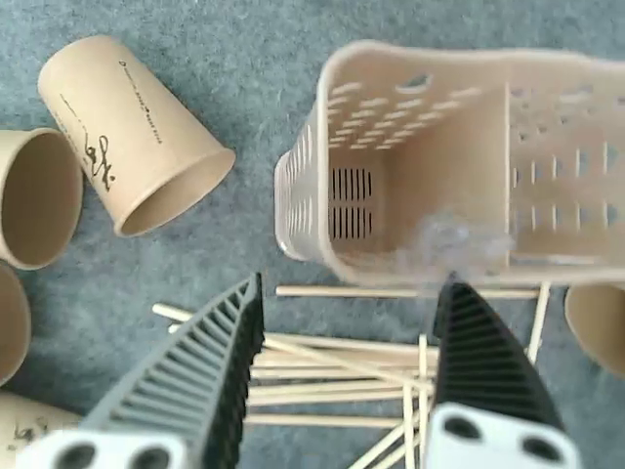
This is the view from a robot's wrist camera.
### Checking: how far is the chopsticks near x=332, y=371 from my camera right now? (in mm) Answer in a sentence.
From where the picture was taken, the chopsticks near x=332, y=371 is about 280 millimetres away.

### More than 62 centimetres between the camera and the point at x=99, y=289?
Nope.

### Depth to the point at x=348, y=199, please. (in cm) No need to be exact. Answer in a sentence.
The point at x=348, y=199 lies at roughly 27 centimetres from the camera.

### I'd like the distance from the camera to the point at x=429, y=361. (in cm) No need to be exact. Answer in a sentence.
The estimated depth of the point at x=429, y=361 from the camera is 28 centimetres.

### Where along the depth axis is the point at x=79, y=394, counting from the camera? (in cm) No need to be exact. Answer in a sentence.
The point at x=79, y=394 sits 27 centimetres from the camera.

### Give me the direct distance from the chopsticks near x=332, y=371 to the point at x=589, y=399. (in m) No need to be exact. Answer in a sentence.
Going straight from the chopsticks near x=332, y=371 to the point at x=589, y=399 covers 0.18 metres.

